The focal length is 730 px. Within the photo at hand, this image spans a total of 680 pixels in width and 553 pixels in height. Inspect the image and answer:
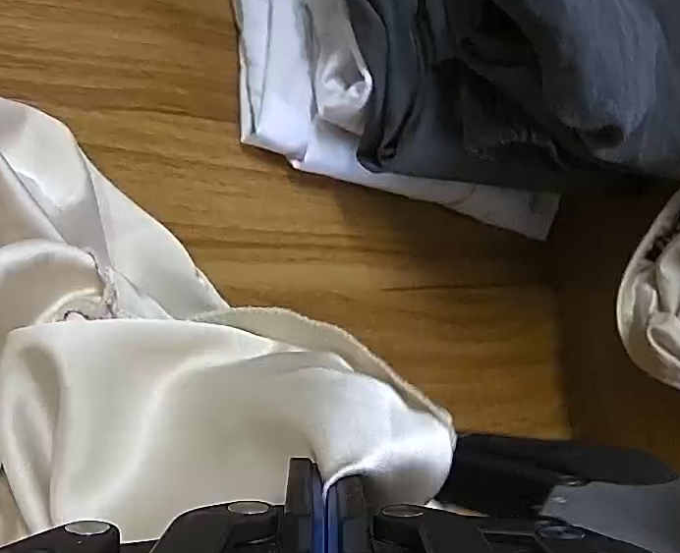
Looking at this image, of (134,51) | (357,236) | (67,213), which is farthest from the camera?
(357,236)

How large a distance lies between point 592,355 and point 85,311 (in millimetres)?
429

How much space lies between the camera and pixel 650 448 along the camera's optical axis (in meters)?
0.535

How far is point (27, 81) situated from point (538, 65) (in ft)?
0.786

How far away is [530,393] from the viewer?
52.5 cm

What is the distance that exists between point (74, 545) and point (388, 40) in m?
0.330

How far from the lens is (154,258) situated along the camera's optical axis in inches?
12.36

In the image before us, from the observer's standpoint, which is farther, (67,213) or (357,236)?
(357,236)

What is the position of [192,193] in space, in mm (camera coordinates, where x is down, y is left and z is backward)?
(-41, 74, -361)

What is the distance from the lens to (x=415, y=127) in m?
0.382

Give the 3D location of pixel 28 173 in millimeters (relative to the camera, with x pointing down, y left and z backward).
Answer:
(-43, 127, -280)

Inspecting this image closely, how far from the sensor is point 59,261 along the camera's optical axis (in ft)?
0.822

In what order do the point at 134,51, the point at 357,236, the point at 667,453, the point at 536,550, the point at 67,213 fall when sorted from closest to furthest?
1. the point at 536,550
2. the point at 67,213
3. the point at 134,51
4. the point at 357,236
5. the point at 667,453

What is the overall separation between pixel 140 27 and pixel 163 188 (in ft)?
0.316

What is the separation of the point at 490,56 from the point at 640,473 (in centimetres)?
21.8

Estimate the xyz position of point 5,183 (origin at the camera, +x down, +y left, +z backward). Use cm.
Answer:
(-3.4, 12.0, -24.3)

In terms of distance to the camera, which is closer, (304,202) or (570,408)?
(304,202)

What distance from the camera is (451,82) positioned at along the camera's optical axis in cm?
38.8

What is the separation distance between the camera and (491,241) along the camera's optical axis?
549 millimetres

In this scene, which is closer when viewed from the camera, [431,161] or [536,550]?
[536,550]

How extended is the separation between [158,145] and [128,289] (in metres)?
0.093

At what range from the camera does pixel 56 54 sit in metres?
0.326

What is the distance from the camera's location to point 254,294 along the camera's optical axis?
1.209 ft
